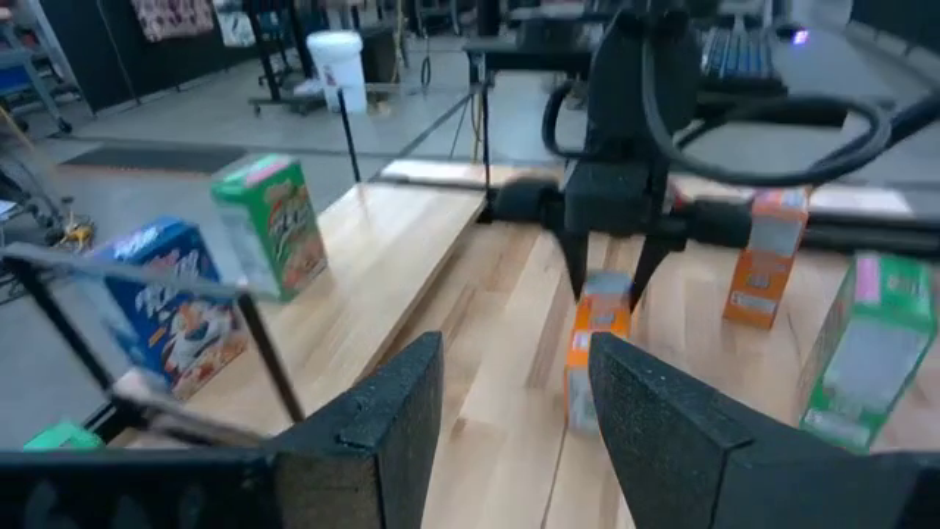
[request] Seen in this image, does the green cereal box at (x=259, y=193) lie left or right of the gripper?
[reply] left
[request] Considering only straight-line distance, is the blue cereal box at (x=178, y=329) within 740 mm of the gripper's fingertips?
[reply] yes
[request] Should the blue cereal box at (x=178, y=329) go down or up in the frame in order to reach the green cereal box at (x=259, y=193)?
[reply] up
